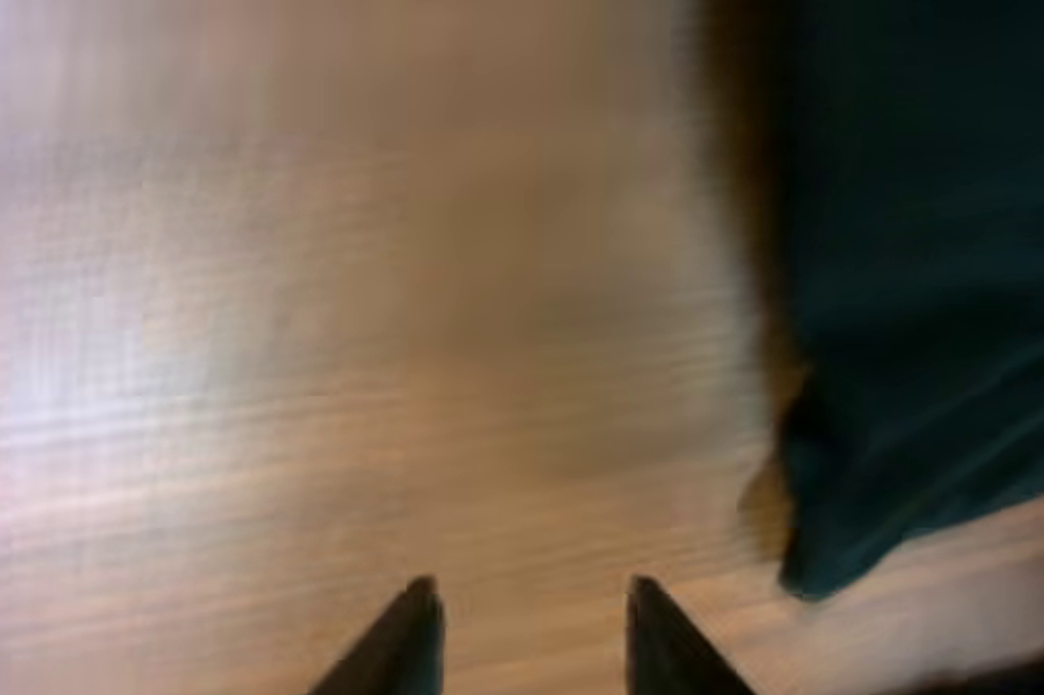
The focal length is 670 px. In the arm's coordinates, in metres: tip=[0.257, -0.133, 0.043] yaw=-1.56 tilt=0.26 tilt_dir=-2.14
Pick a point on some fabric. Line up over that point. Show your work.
Fabric: pixel (989, 244)
Spot straight below the gripper: (476, 384)
Gap right in the picture ≈ 0.118 m
Gap up in the picture ≈ 0.022 m
Picture right, in the arm's axes = (cos(yaw), sin(yaw)) = (cos(-1.56), sin(-1.56)) = (0.011, -1.000)
Picture up, in the arm's axes = (-sin(yaw), cos(yaw)) = (1.000, 0.011)
Move = gap right × picture right + gap up × picture up = 0.118 × (0.011, -1.000) + 0.022 × (1.000, 0.011) = (0.023, -0.118) m
Goal = tip + move = (0.257, -0.133) + (0.023, -0.118) = (0.280, -0.251) m
Distance to move = √(0.023² + (-0.118)²) = 0.120 m
Already lined up (within 0.02 m)? 0.120 ≥ 0.02, so no
